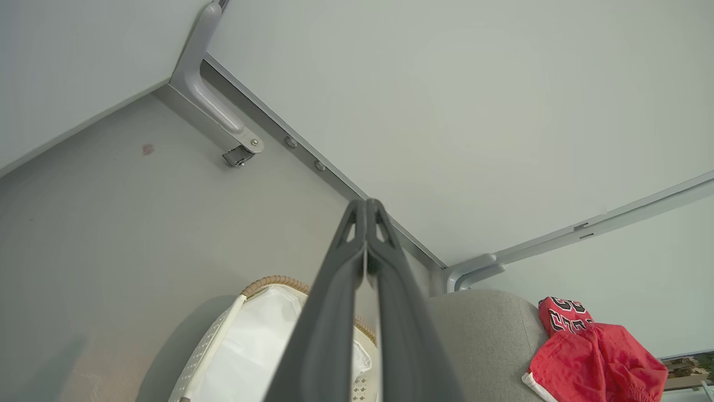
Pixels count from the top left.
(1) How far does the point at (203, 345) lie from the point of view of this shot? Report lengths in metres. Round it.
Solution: Maybe 0.33 metres.
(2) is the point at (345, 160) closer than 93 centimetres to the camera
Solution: yes
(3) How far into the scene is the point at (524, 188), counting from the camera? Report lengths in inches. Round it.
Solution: It's roughly 27 inches from the lens.
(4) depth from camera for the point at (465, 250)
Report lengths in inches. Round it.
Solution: That's 34 inches.
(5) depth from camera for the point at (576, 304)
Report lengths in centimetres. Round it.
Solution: The depth is 56 centimetres.
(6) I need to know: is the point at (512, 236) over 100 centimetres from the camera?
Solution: no
